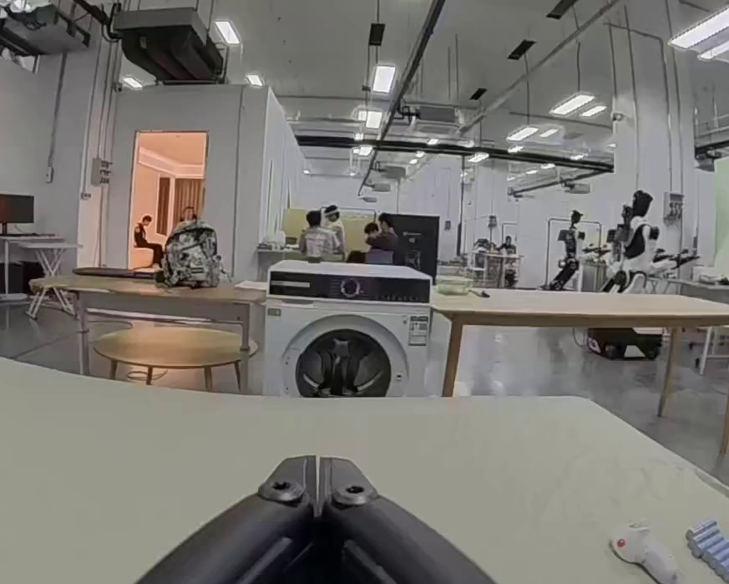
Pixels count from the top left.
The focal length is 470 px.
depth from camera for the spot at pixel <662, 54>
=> roughly 18 feet
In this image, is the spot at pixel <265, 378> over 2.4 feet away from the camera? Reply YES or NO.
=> YES
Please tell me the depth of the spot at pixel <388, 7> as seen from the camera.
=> roughly 24 feet
